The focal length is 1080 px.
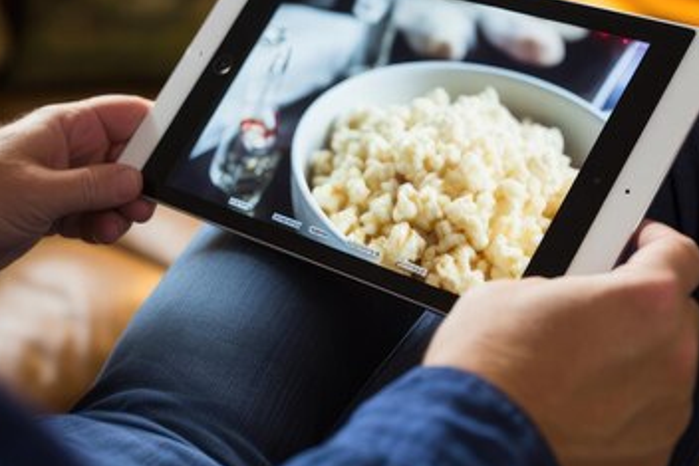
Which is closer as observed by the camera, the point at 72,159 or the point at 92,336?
the point at 72,159

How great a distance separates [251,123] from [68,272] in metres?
0.48

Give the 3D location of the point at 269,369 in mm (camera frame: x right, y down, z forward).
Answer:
(-57, 97, 781)

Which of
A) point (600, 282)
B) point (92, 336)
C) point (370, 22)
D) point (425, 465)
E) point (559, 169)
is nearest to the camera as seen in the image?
point (425, 465)

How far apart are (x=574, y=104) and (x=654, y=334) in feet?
0.74

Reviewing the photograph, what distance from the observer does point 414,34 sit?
82 centimetres

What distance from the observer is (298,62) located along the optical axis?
2.77ft

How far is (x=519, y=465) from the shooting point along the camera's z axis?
0.49m

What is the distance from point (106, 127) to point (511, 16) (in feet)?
1.08

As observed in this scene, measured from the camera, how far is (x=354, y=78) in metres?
0.83

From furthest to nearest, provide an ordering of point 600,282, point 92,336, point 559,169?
point 92,336 > point 559,169 > point 600,282

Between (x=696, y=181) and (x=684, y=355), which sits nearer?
(x=684, y=355)

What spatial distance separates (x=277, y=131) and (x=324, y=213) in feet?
0.31

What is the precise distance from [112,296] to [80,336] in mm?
65

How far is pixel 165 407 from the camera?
2.46 feet

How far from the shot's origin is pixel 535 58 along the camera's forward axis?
0.77 metres

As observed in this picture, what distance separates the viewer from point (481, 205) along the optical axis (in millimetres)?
717

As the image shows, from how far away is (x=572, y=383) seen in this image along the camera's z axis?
1.76 feet

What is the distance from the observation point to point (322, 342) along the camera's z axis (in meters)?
0.80

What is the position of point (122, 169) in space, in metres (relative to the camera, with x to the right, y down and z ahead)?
(-0.17, -0.05, 0.82)

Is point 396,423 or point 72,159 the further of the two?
point 72,159

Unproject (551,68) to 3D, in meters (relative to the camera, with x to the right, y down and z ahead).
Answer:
(0.14, -0.12, 0.75)

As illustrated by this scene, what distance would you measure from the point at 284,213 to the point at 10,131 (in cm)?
22
